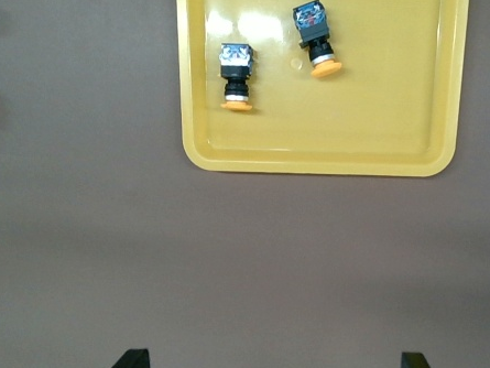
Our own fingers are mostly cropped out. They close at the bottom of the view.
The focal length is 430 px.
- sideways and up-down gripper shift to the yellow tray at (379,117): 10.4 centimeters right, 12.8 centimeters up
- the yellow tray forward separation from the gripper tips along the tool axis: 38.8 centimeters
